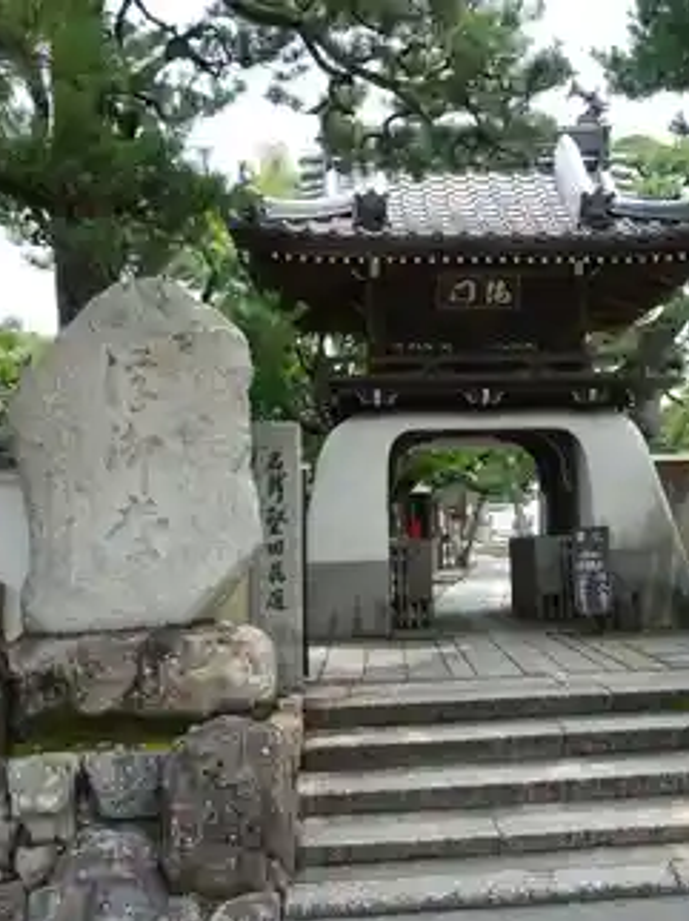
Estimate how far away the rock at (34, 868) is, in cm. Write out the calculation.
Edges: (13, 857), (59, 857)
Actual size ≈ 21.7 cm
Size in the image = 59 - 13 = 46 px
Focal length ≈ 1020 px
Depth = focal length · actual size / size in the image = 1020 · 21.7 / 46 = 481.2 cm
